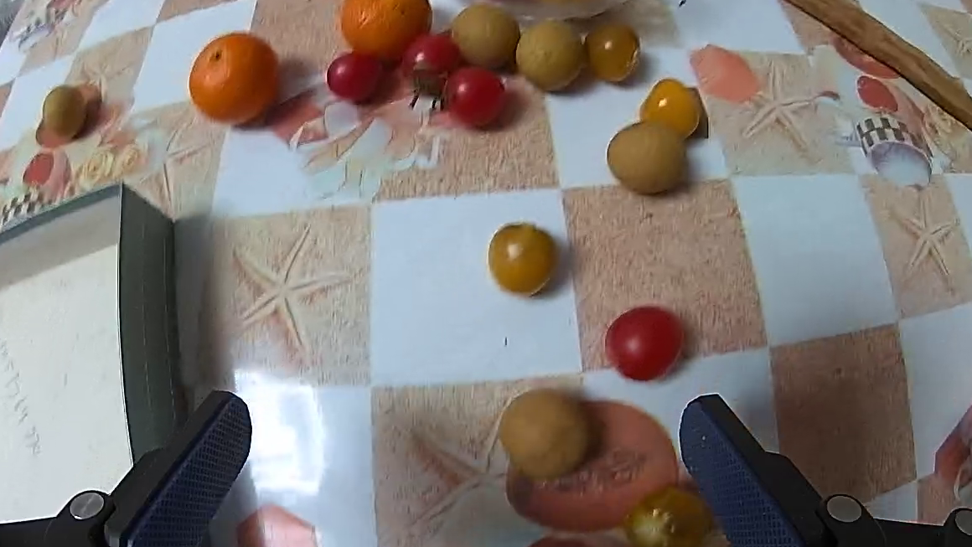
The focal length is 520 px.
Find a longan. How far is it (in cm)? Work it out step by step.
Location: (546, 434)
Edges: (507, 452), (586, 414)
Size in pixels = √((586 − 507)² + (452 − 414)²) = 88 px
Real size ≈ 2.4 cm
Distance from the camera = focal length × real size ÷ size in pixels = 520 × 2.4 ÷ 88 = 14.2 cm
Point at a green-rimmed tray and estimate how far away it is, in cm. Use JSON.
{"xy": [148, 296], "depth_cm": 15.8}
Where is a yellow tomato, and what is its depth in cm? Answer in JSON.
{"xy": [668, 523], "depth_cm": 11.9}
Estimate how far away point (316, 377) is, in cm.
16.1
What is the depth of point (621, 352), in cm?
14.1
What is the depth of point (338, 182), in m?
0.186
